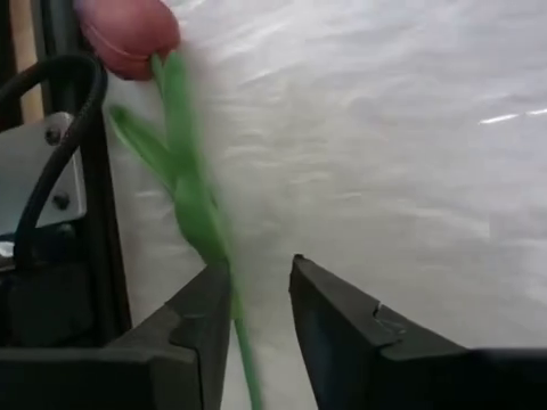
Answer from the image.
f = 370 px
What is the two-direction offset between the gripper axis and the red tulip at <129, 26>, in m? Number only. Positive means right and up.
-0.050, 0.074
The leaf at <135, 131> — how much sideways and how much up or down to line up, in m? Number only. Use signs: + is right and up.
-0.054, 0.030
gripper pushed 0.1 meters where it points... still short of the leaf at <135, 131>? Yes or no?
No
